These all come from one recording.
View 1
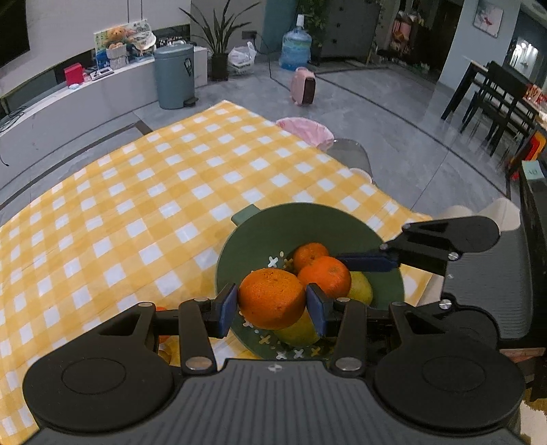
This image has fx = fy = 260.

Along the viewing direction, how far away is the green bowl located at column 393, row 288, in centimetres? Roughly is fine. Its depth is about 26 cm.
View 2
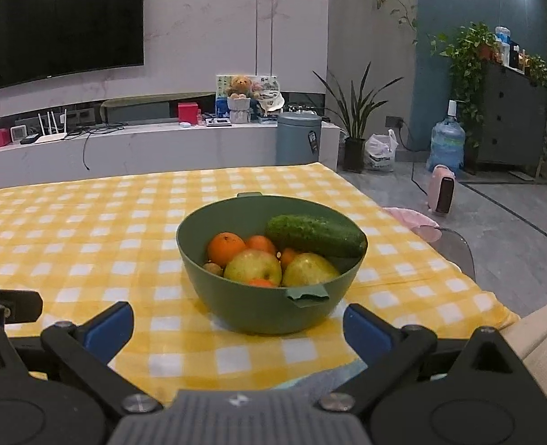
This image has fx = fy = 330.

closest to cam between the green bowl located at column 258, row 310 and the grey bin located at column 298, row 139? The green bowl sits closer.
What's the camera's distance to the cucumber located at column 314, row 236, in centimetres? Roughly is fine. I'd estimate 35 cm.
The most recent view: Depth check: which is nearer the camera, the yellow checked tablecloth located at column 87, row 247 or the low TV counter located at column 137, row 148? Going with the yellow checked tablecloth.
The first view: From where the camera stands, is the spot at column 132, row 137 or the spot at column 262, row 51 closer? The spot at column 132, row 137 is closer.
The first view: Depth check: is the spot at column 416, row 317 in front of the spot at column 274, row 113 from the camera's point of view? Yes
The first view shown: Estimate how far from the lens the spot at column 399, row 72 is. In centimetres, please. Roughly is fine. Approximately 298 cm.
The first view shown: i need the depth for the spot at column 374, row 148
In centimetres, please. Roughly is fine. It's roughly 135 cm from the lens.
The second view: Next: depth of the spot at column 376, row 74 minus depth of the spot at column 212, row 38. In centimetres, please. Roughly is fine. 38 cm behind.
